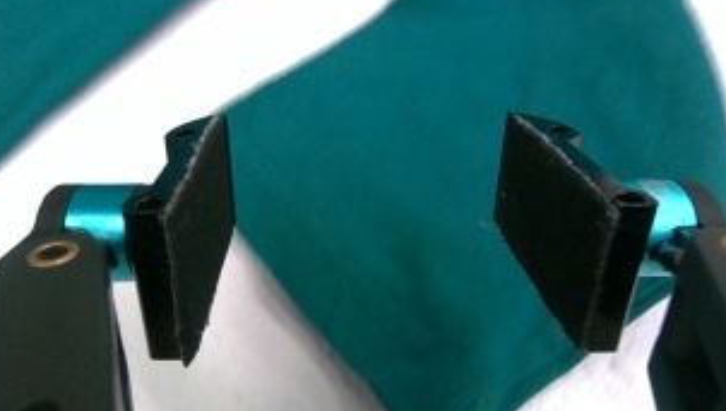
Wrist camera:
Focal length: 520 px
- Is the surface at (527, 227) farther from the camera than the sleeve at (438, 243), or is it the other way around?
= sleeve at (438, 243)
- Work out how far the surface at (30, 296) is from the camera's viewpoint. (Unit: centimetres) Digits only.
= 5.9
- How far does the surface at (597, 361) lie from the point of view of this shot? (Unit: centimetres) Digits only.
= 12.7
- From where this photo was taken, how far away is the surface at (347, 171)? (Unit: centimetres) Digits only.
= 14.1
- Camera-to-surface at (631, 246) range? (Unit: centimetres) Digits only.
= 7.6
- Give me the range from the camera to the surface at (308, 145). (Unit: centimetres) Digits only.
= 14.4
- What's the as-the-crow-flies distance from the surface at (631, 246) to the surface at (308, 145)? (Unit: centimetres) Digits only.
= 8.9
